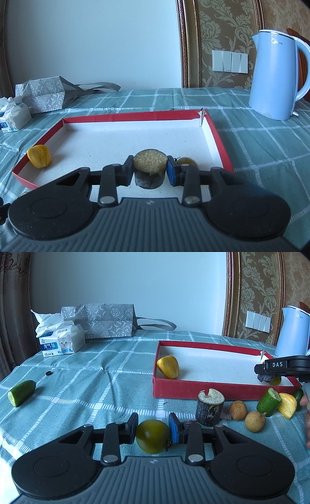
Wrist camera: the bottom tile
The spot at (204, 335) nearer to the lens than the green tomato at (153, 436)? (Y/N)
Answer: N
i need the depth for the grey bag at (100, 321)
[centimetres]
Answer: 45.9 cm
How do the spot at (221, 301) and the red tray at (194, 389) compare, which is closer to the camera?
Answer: the red tray at (194, 389)
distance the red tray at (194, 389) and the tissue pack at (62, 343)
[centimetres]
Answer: 37.8 cm
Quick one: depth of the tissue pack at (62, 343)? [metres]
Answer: 0.352 m
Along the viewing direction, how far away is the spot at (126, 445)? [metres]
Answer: 0.146 m
